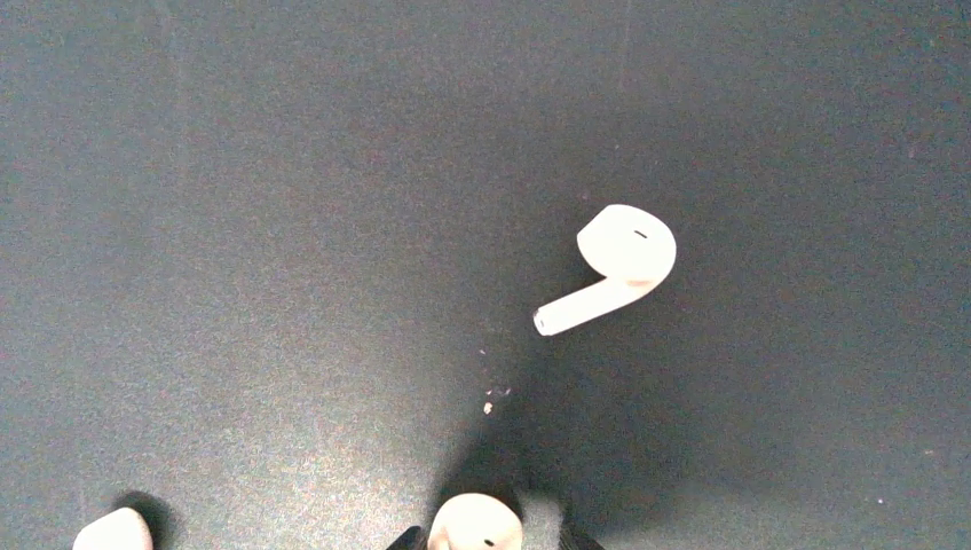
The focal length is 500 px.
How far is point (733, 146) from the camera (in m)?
0.099
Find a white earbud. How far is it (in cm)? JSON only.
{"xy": [625, 241], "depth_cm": 9.3}
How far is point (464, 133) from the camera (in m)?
0.106
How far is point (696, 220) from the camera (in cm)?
10.1
